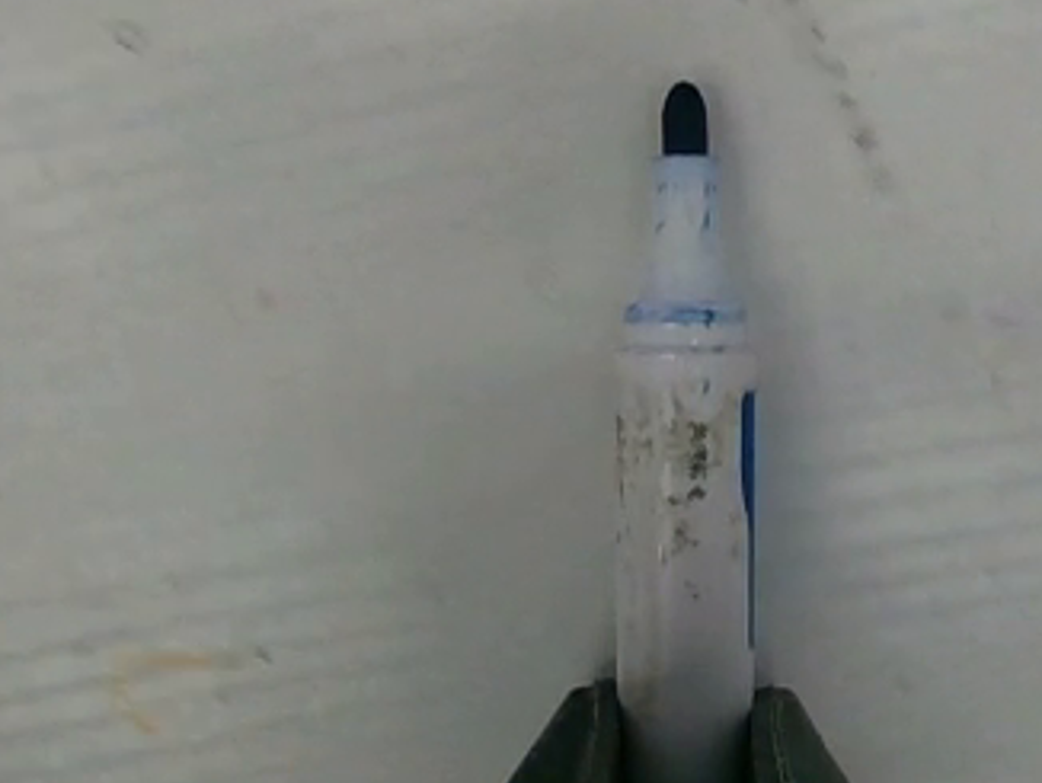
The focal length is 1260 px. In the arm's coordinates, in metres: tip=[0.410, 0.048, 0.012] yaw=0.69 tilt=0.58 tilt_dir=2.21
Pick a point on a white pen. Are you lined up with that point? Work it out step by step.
White pen: at (688, 372)
Going straight down, the gripper lands at: (685, 663)
Offset right in the image ≈ 0.000 m
Offset up in the image ≈ 0.036 m
Image right, in the arm's axes = (cos(yaw), sin(yaw)) = (cos(0.69), sin(0.69)) = (0.771, 0.637)
Image up, in the arm's axes = (-sin(yaw), cos(yaw)) = (-0.637, 0.771)
Move = offset right · image right + offset up · image up = 0.000 · (0.771, 0.637) + 0.036 · (-0.637, 0.771) = (-0.023, 0.028) m
Target = tip + move = (0.410, 0.048) + (-0.023, 0.028) = (0.387, 0.076) m
Length of the move = √((-0.023)² + 0.028²) = 0.036 m
Lined up (within 0.02 m)? 0.036 ≥ 0.02, so no
